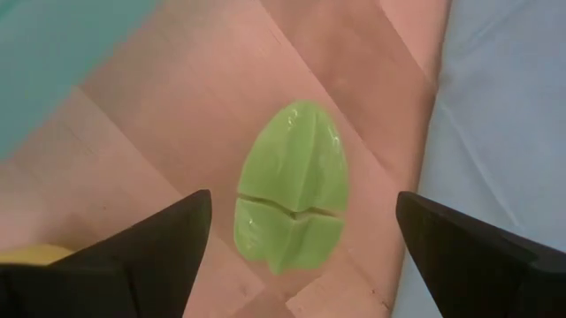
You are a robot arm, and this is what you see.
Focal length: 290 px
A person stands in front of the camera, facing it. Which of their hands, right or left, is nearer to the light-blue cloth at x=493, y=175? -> left
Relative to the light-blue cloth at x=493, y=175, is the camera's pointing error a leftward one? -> yes
